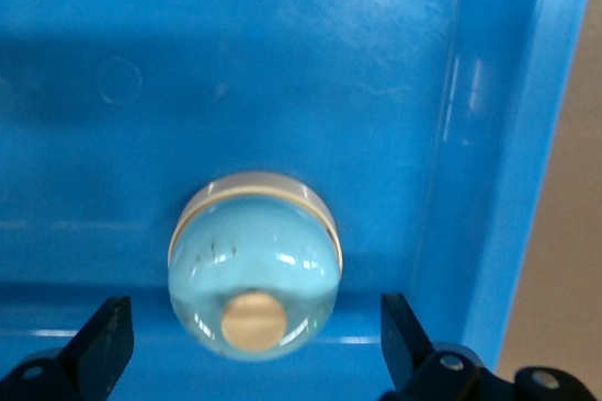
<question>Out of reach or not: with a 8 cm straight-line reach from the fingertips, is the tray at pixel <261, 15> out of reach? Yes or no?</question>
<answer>yes</answer>
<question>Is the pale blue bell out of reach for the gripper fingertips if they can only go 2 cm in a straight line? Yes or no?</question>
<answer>yes</answer>
